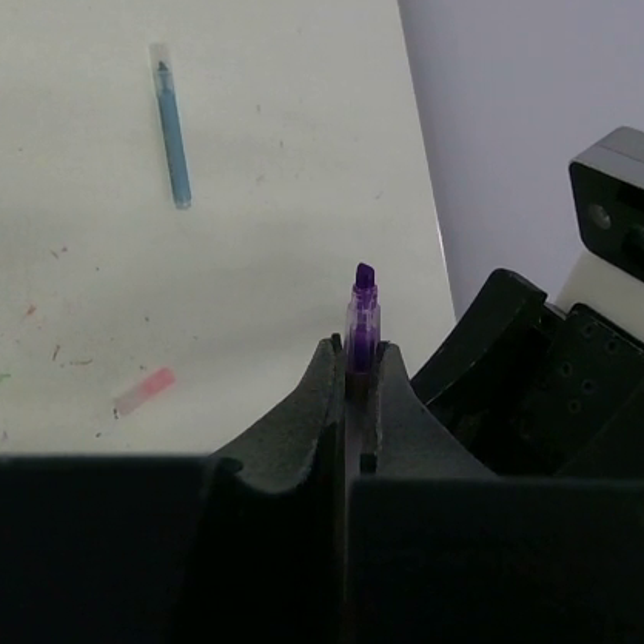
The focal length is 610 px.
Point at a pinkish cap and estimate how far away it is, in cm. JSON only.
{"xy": [144, 392], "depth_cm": 38.4}
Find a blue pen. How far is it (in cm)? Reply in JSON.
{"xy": [173, 144], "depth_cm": 42.6}
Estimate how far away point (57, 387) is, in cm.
34.0
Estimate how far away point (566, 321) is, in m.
0.201
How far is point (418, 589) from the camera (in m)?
0.030
